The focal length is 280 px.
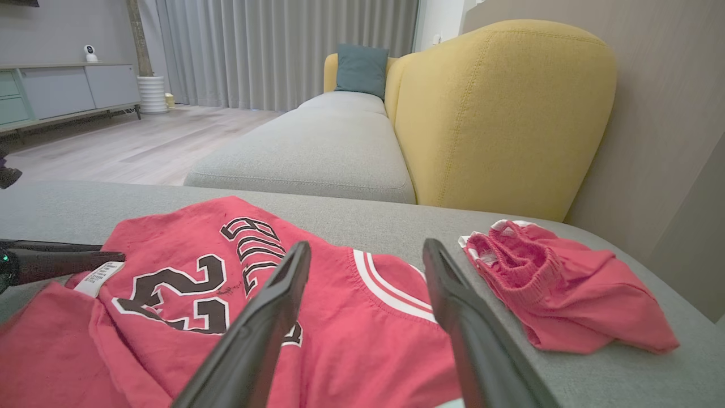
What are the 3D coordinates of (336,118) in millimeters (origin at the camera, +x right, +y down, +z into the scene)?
(-106, -447, 1150)

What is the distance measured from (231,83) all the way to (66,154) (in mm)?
2230

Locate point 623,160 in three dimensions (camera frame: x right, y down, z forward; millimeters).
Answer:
(475, -121, 490)

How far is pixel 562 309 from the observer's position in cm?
22.5

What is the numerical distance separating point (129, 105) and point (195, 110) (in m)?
0.85

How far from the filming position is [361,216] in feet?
1.30

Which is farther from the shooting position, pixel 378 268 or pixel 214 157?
pixel 214 157

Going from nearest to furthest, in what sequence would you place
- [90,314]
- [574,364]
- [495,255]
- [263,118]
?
[90,314], [574,364], [495,255], [263,118]

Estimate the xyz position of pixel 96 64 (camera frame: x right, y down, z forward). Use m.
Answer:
(-2.099, -1.278, 2.091)

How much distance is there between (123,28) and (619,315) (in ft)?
13.57

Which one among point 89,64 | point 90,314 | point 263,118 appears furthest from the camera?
point 263,118

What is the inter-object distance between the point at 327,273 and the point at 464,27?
174.0cm

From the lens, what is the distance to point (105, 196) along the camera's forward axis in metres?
0.40

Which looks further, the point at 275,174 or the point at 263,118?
the point at 263,118

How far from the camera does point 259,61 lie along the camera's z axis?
3306 millimetres

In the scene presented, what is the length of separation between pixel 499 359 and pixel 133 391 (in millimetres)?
168

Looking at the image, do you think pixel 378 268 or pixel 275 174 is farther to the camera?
pixel 275 174

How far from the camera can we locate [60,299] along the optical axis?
187 millimetres

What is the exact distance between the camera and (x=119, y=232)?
26.4 centimetres

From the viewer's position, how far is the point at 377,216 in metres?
0.40

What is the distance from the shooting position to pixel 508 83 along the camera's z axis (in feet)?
1.55

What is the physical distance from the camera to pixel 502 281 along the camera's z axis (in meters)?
0.25

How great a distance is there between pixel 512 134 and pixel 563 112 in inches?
3.56
